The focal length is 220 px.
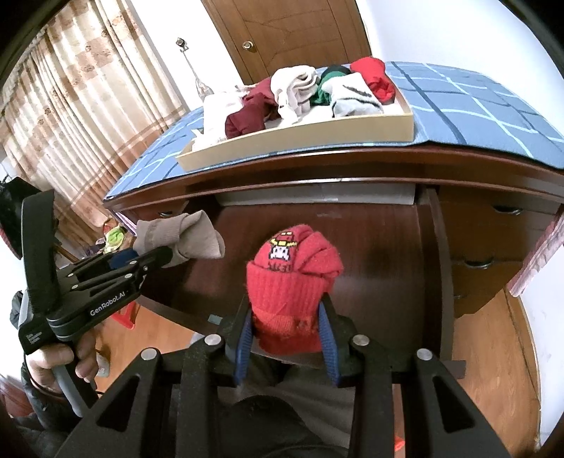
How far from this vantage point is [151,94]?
0.951m

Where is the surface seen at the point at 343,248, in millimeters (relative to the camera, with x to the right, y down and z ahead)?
(87, 8, 310)

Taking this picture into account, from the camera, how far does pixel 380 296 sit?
24.9cm

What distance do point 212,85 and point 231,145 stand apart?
1366 mm

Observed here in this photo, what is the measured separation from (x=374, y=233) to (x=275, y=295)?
25.4 cm

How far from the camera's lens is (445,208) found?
26.3 cm

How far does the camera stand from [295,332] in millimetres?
103

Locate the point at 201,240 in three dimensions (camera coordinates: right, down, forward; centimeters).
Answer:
(-8.1, -0.3, 20.1)

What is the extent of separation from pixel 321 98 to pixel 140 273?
12.61 inches

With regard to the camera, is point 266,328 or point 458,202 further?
point 458,202

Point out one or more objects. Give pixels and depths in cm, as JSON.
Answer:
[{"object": "red rolled sock", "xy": [293, 289], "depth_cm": 9.9}]

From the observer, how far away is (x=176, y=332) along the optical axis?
103.2 cm

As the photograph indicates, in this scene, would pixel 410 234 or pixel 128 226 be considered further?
pixel 128 226

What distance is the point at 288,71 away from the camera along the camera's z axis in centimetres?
25.7

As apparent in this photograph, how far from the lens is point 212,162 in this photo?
10.47 inches

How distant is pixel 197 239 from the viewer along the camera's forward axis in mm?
201

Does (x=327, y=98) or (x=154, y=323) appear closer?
(x=327, y=98)

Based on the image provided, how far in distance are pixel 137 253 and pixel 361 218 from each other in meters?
0.317
